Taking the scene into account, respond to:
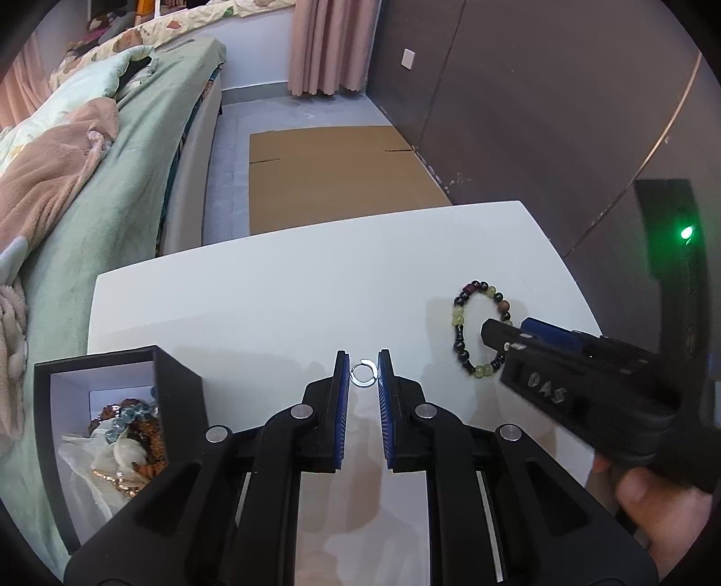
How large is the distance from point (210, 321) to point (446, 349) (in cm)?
15.9

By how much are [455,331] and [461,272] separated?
0.05m

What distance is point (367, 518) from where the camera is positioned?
0.12m

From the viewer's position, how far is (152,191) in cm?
30.9

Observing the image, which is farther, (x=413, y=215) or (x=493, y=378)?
(x=413, y=215)

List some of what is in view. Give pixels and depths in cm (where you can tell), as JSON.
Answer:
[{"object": "pink blanket", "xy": [56, 169]}, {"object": "dark wall", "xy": [563, 113], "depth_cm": 41.3}, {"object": "small silver ring", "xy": [363, 374]}, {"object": "white table", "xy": [280, 298], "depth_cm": 18.0}, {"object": "black jewelry box", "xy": [117, 433]}]

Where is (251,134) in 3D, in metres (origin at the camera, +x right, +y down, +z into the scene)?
(-0.490, -0.694, 1.032)

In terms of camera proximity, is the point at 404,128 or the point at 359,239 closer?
the point at 359,239

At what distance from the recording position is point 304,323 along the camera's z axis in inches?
6.86

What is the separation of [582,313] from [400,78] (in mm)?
1269

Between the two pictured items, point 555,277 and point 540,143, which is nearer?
point 555,277

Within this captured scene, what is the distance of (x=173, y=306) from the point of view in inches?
6.41

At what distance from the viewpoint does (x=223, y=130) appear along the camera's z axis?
1038 mm

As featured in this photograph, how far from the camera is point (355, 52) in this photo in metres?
1.05

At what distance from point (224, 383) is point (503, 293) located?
0.707 feet

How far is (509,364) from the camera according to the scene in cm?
10.4

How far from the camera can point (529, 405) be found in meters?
0.16

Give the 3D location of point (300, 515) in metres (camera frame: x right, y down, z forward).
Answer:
(-0.034, 0.128, 0.115)
